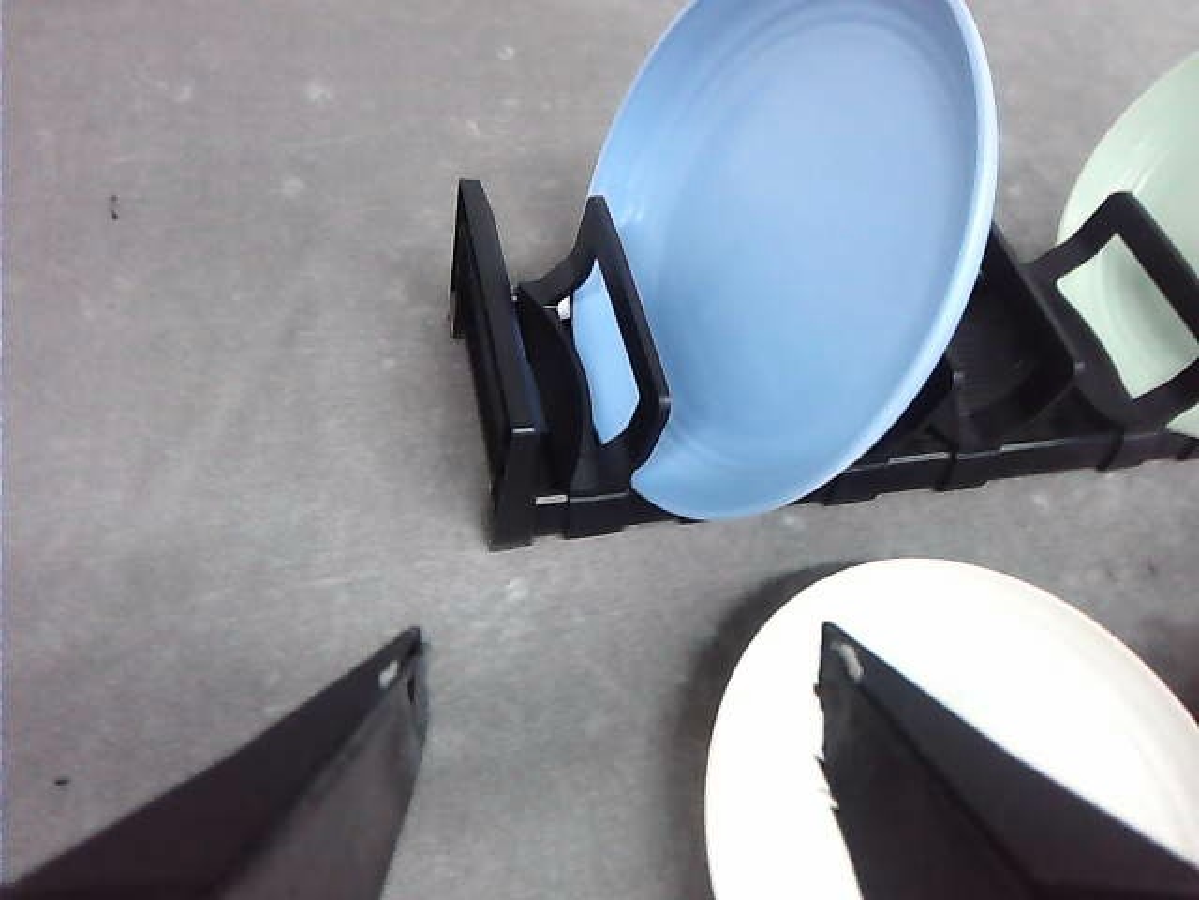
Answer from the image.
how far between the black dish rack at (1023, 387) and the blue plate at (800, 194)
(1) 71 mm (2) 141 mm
(2) 141 mm

